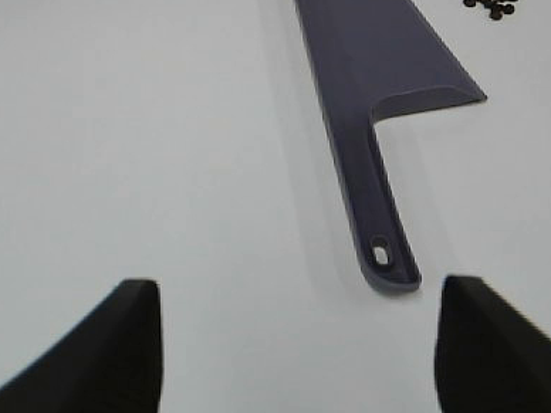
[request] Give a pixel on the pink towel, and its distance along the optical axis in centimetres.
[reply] no pink towel in this image
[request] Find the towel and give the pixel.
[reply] no towel in view
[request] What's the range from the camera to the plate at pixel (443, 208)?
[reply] not in this picture
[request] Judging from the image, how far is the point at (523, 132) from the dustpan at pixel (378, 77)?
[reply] 11.0 centimetres
